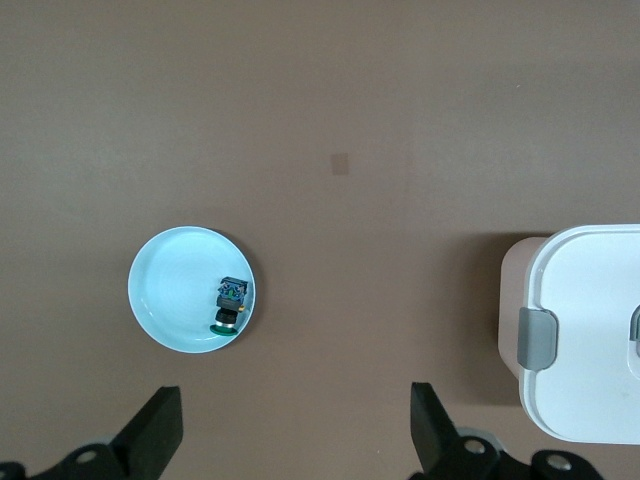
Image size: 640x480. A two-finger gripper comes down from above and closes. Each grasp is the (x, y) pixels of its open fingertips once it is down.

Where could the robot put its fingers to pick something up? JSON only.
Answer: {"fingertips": [[210, 289], [252, 335]]}

